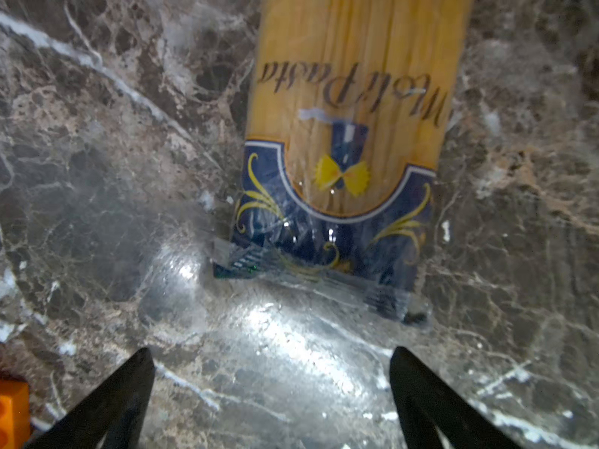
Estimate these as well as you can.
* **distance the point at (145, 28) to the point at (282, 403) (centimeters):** 18.2
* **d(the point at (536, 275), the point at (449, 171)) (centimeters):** 6.6
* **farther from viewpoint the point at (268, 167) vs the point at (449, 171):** point at (449, 171)
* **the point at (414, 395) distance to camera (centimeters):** 8.8
